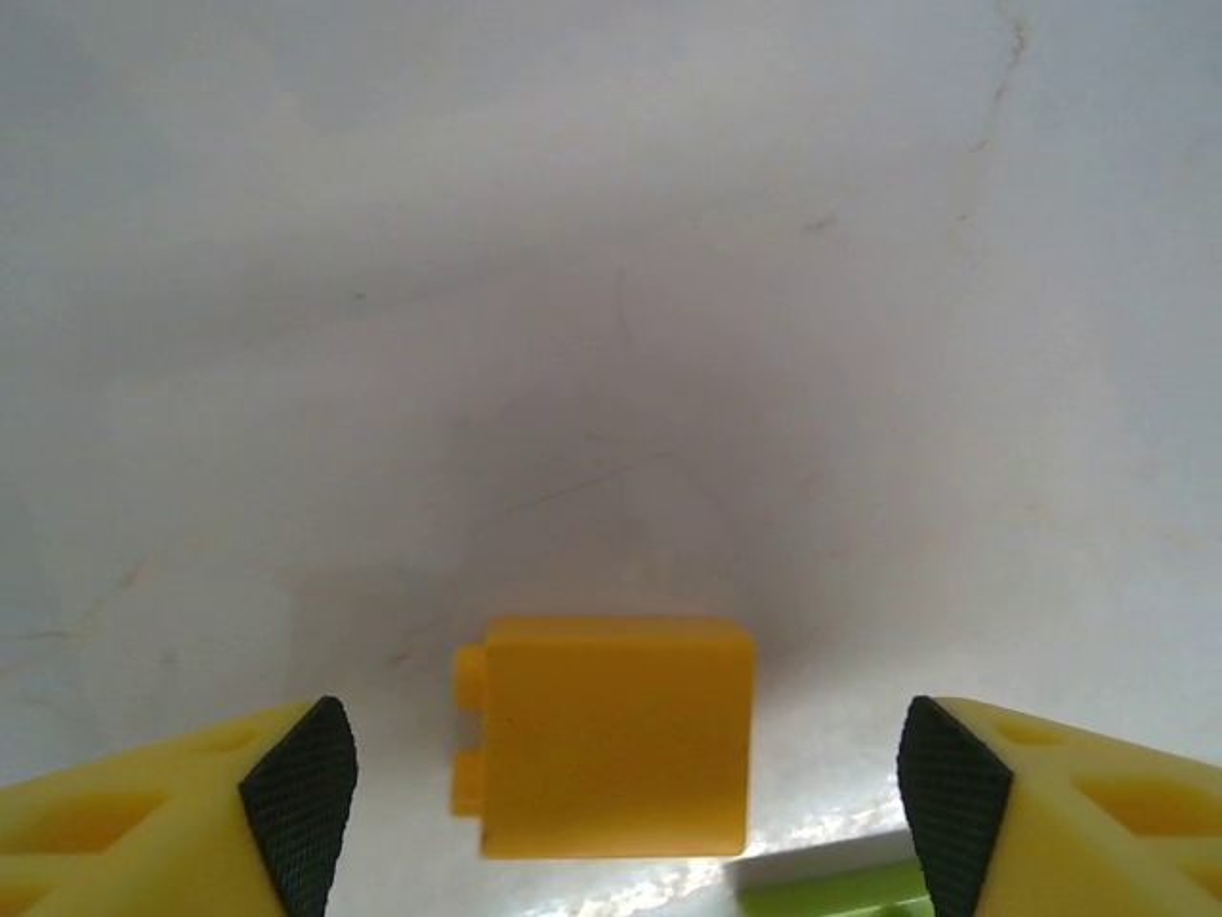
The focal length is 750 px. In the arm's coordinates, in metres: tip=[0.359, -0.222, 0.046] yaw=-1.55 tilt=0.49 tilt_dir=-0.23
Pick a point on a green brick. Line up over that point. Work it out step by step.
Green brick: at (823, 883)
Spot straight below the gripper: (616, 714)
Offset right in the picture ~ 0.035 m
Offset up in the picture ~ -0.036 m
Picture right, in the arm's axes = (cos(yaw), sin(yaw)) = (cos(-1.55), sin(-1.55)) = (0.021, -1.000)
Picture up, in the arm's axes = (-sin(yaw), cos(yaw)) = (1.000, 0.021)
Move = offset right * picture right + offset up * picture up = 0.035 * (0.021, -1.000) + (-0.036) * (1.000, 0.021) = (-0.035, -0.036) m
New position = tip + move = (0.359, -0.222) + (-0.035, -0.036) = (0.324, -0.258) m
Distance to move = sqrt((-0.035)**2 + (-0.036)**2) = 0.050 m
Already lined up (within 0.02 m)? 0.050 >= 0.02, so no
